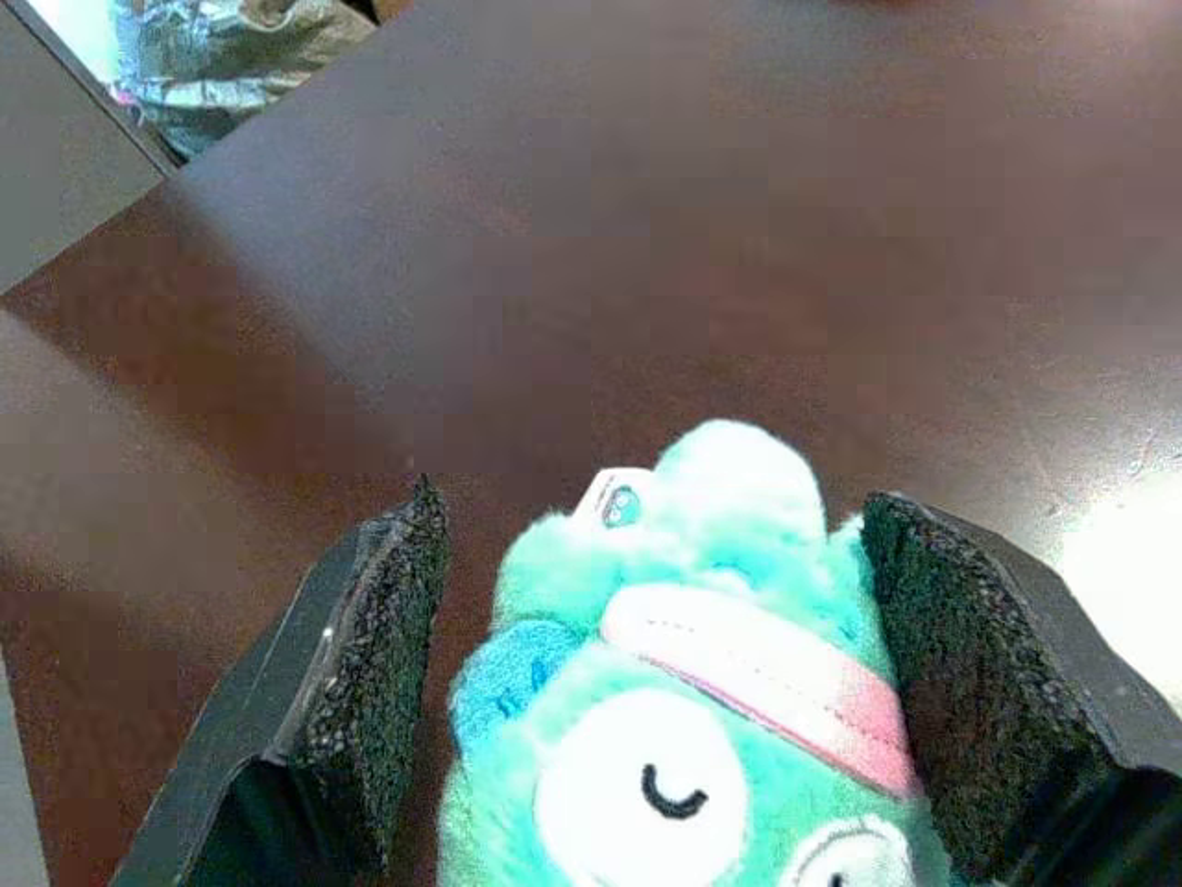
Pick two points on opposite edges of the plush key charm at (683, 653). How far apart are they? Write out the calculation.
Physical span ≈ 5.6 cm
Endpoints: (473, 653), (887, 653)
Span in the image = 887 - 473 = 414 px
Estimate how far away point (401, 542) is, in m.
0.09
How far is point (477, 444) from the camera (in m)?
0.17
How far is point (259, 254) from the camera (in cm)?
24.6
